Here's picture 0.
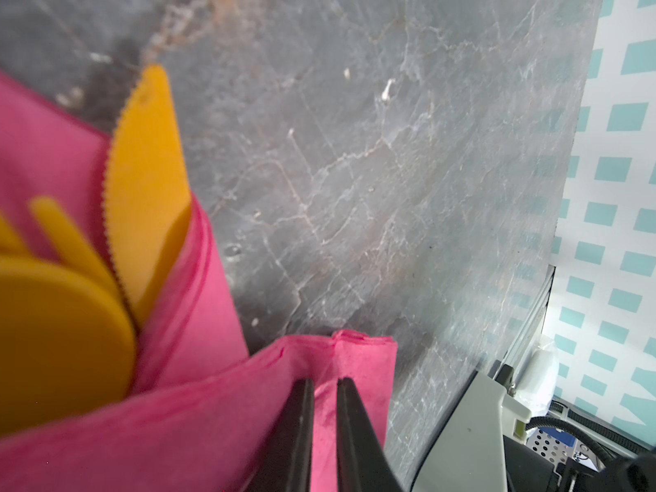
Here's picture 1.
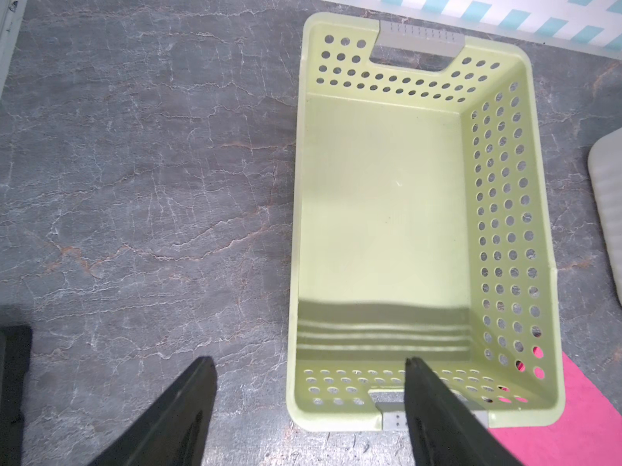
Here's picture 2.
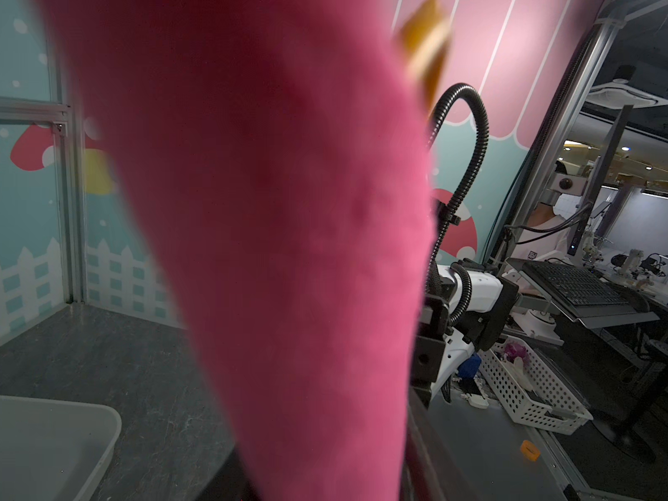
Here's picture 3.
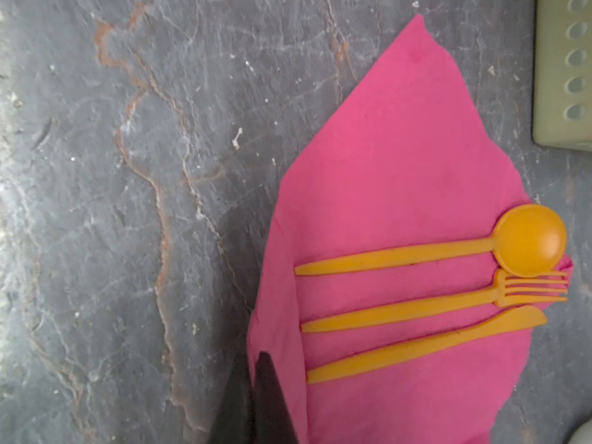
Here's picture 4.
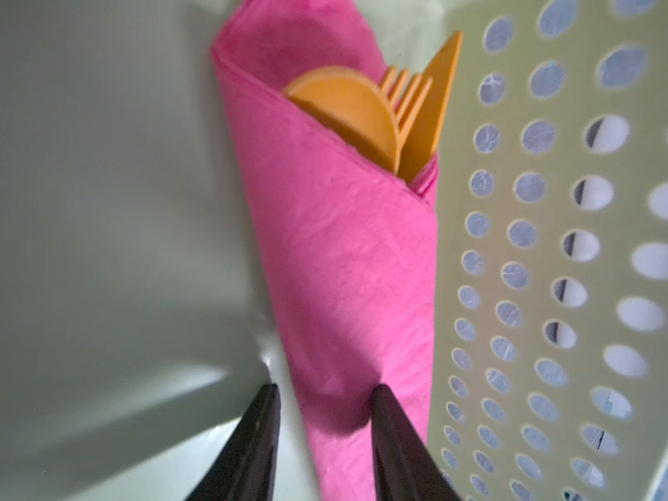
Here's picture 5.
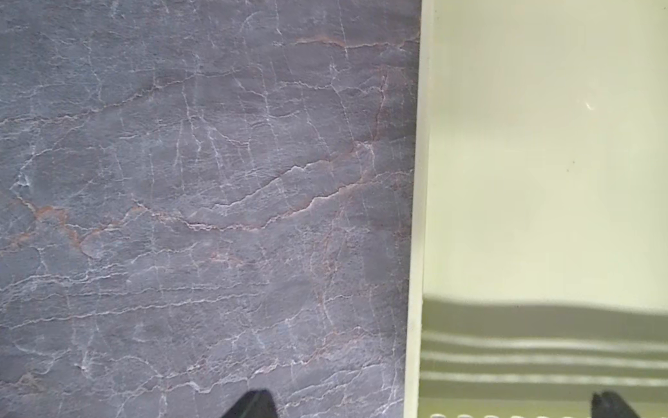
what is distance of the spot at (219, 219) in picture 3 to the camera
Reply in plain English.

It's about 11.8 centimetres away.

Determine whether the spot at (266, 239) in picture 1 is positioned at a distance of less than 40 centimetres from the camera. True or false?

true

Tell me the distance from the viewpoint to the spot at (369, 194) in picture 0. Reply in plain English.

Around 9.9 centimetres.

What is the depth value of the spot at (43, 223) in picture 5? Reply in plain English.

28.7 centimetres.

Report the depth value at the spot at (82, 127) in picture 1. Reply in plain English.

Close to 25.4 centimetres.

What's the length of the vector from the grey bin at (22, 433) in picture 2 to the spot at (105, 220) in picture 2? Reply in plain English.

Just about 42.4 centimetres.

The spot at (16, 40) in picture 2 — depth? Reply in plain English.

Approximately 50.9 centimetres.

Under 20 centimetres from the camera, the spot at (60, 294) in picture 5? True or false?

false

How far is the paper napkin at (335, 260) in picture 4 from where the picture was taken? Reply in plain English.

Approximately 7.5 centimetres.

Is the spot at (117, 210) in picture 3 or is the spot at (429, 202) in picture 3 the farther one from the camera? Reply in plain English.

I think the spot at (429, 202) in picture 3.

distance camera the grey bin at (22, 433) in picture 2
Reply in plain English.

I'd say 45.6 centimetres.

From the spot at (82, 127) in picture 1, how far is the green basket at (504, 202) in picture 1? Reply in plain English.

I'd say 42.1 centimetres.

